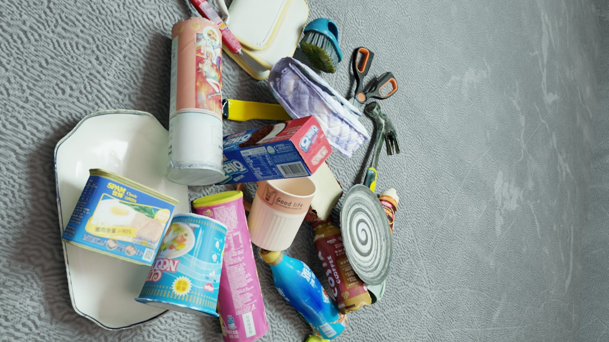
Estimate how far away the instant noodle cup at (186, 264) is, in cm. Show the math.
Edge pixels: (194, 213), (176, 310)
Physical span across the view ~ 12.2 cm
Apparent span = sqrt((194 - 176)**2 + (310 - 213)**2) = 99 px
Focal length ~ 440 px
Depth = focal length * physical span / apparent span = 440 * 12.2 / 99 = 54.2 cm
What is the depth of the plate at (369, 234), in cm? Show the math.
Edge pixels: (357, 184), (375, 285)
Physical span across the view ~ 18.2 cm
Apparent span = sqrt((375 - 357)**2 + (285 - 184)**2) = 103 px
Depth = focal length * physical span / apparent span = 440 * 18.2 / 103 = 77.7 cm
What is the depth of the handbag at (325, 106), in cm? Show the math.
Edge pixels: (272, 67), (361, 144)
Physical span across the view ~ 19.4 cm
Apparent span = sqrt((361 - 272)**2 + (144 - 67)**2) = 118 px
Depth = focal length * physical span / apparent span = 440 * 19.4 / 118 = 72.3 cm
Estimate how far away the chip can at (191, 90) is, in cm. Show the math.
Edge pixels: (195, 16), (195, 185)
Physical span across the view ~ 22.1 cm
Apparent span = 185 - 16 = 169 px
Depth = focal length * physical span / apparent span = 440 * 22.1 / 169 = 57.5 cm
